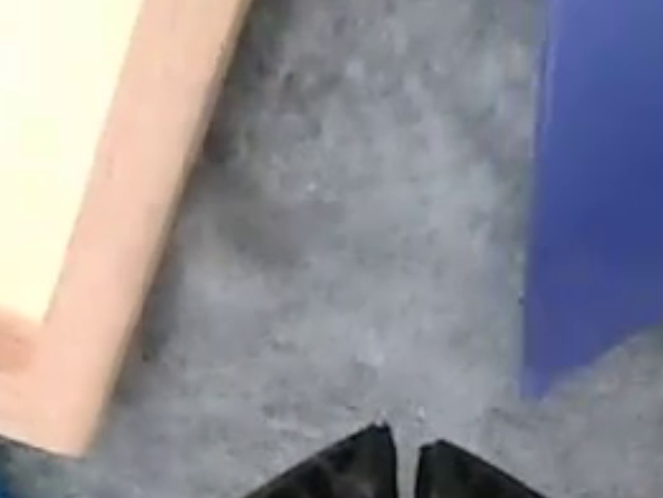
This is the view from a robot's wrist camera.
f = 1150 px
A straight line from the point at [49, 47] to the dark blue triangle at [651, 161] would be 7.1 centimetres long.
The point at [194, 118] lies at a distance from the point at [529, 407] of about 5.8 centimetres.
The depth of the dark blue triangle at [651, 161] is 12.9 centimetres.
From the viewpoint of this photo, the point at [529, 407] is 15.2 centimetres away.
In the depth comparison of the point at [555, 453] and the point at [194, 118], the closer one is the point at [194, 118].
